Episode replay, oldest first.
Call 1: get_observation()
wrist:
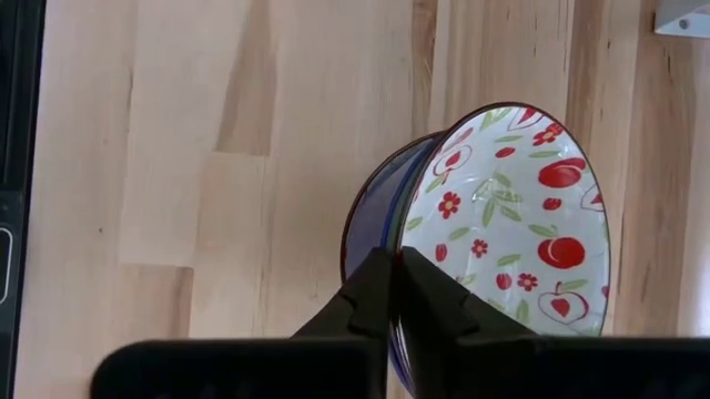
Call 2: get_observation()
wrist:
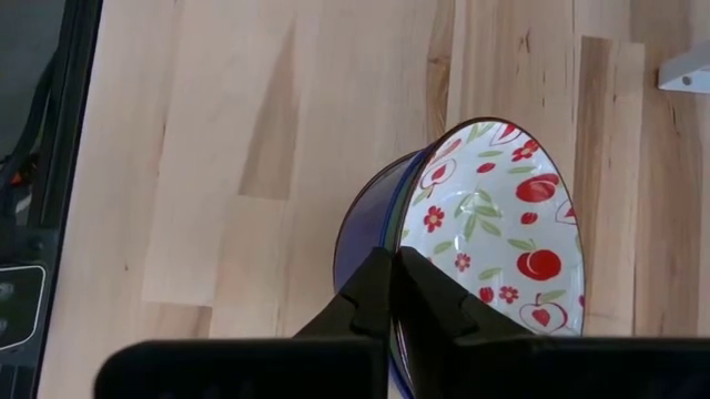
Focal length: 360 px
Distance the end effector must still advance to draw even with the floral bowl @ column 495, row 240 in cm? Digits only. 3.4
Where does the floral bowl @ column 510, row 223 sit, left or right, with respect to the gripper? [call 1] right
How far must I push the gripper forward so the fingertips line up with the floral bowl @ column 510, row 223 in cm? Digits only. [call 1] 4.5
